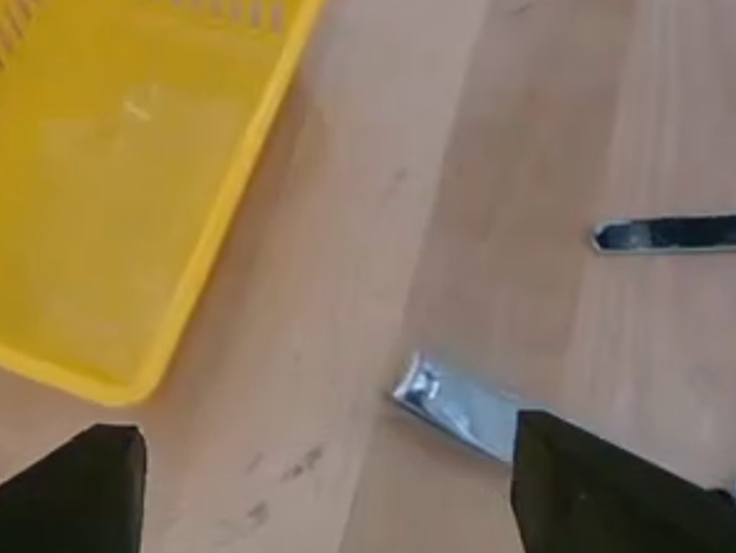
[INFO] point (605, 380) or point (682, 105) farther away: Point (682, 105).
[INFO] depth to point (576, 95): 0.269 meters.
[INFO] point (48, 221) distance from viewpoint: 0.236 meters.
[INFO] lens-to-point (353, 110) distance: 0.261 meters.
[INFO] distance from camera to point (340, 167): 0.253 meters.
